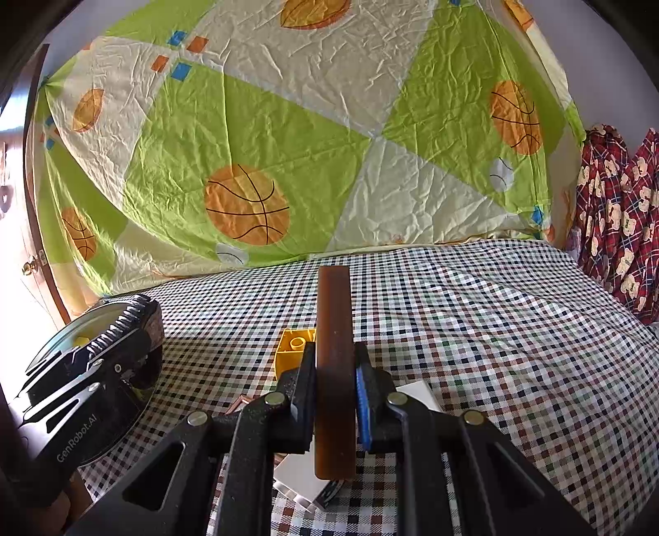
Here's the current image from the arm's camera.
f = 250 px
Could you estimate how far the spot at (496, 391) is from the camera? 16.4 centimeters.
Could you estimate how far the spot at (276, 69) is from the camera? 30.3 centimeters.
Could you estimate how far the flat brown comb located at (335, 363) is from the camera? 10.0 centimeters.
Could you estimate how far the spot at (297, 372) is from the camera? 9.7 centimeters.
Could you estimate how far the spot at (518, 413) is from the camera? 13.8 centimeters.
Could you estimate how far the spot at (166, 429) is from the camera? 16.8 centimeters.
